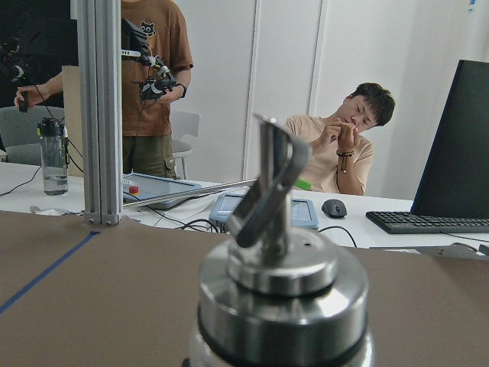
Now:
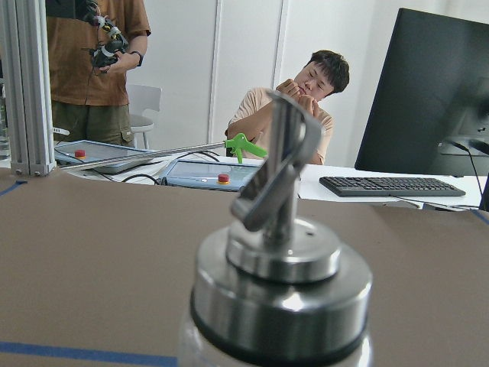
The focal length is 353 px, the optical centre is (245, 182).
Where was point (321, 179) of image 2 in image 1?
[367, 213]
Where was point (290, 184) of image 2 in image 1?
moved
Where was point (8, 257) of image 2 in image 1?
[101, 319]
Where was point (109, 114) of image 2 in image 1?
[154, 144]
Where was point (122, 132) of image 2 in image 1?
[166, 160]
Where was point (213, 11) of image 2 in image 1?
[250, 40]
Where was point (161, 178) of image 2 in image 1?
[212, 216]
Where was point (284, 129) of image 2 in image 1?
moved
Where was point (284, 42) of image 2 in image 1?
[320, 68]
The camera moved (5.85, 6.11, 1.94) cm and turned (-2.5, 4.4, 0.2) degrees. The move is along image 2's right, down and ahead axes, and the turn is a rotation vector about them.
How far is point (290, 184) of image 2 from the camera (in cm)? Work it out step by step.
Same point in image 1: it moved, so can't triangulate
Estimated depth ≈ 9.2 cm
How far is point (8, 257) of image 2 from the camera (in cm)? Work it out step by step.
Same point in image 1: (101, 319)
Lens distortion: small
Without the rotation = (101, 319) rotated by (2.5, -4.4, -0.2) degrees = (71, 307)
Parallax in x = 71 - 8 = 63 px
Pixels from centre = 71 - 245 = -174 px
Depth = (focal length × move right - pixels from centre × move ahead) / parallax = (353 × 5.85 - (-174) × 1.94) / 63 = (2065.05 - (-337.56)) / 63 = 2402.61 / 63 = 38.1 cm
